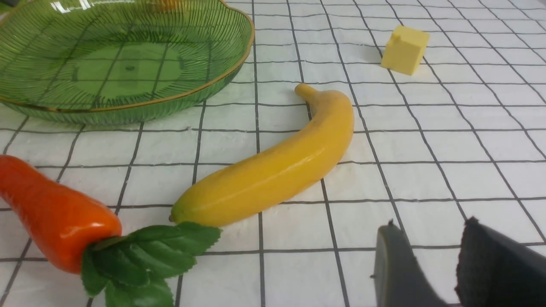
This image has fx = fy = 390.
The width of the yellow foam cube is 1.5 inches.
Along the camera's viewing axis, the red-orange carrot is 8.4 inches out.
Relative to the camera, the curved yellow toy banana sits at a depth of 10.0 inches.
Measured from the camera, the yellow foam cube is 15.7 inches away.
Relative to the camera, the white gridded worktop sits at a depth of 13.3 inches.
